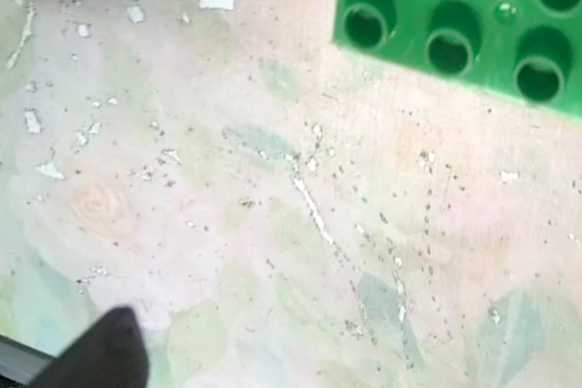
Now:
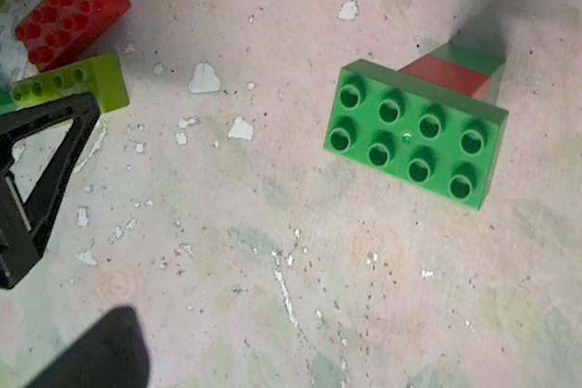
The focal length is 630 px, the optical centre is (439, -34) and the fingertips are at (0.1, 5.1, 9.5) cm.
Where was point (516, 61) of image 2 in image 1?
out of view
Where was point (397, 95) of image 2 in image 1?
out of view
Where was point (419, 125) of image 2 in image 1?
out of view
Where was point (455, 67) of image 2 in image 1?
out of view
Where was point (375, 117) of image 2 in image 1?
out of view
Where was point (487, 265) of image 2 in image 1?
out of view
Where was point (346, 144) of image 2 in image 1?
[380, 32]
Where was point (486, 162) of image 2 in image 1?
out of view
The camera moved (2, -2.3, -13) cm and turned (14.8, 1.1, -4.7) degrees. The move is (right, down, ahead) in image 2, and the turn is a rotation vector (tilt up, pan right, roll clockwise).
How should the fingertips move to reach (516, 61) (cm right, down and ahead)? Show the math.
Same point in image 1: out of view, so can't triangulate
Depth by eye ≈ 31.9 cm
Right of the camera ≈ 3.9 cm
Down from the camera ≈ 4.5 cm
From the fingertips = (right, down, depth) - fingertips = (3.9, 4.5, 31.9) - (0.1, 5.1, 9.5) = (3.8, -0.6, 22.4) cm
Would the fingertips close on that exact spot? no
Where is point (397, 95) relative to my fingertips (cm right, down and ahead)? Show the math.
Same point in image 1: out of view, so can't triangulate
Depth by eye ≈ 22.9 cm
Right of the camera ≈ -1.6 cm
Down from the camera ≈ 4.4 cm
From the fingertips = (right, down, depth) - fingertips = (-1.6, 4.4, 22.9) - (0.1, 5.1, 9.5) = (-1.7, -0.7, 13.4) cm
Would the fingertips close on that exact spot? no
